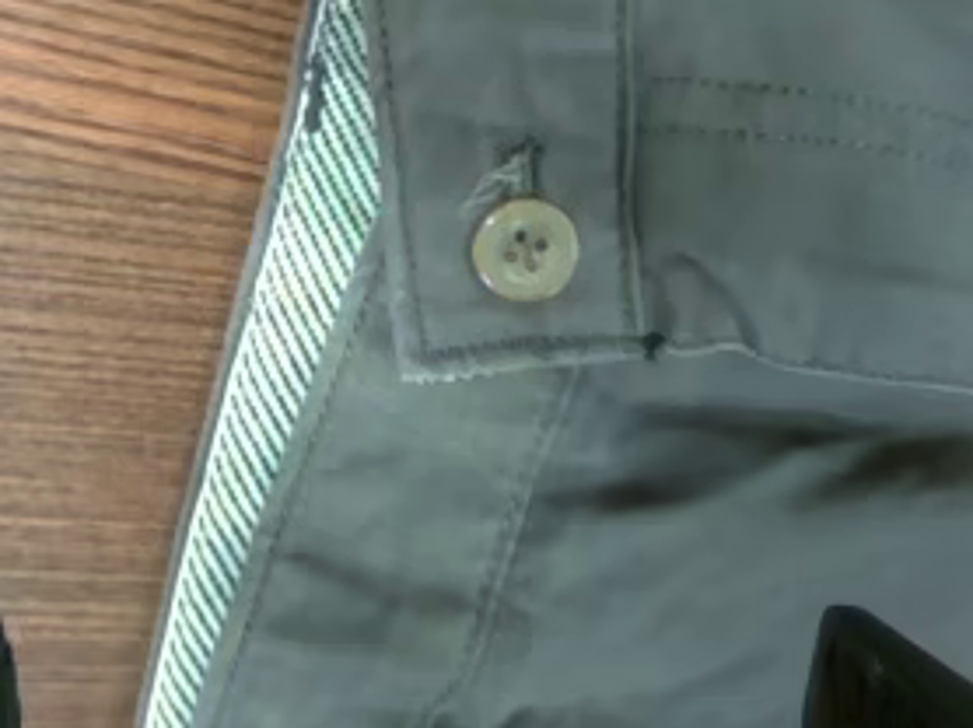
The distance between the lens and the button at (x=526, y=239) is 17 centimeters.
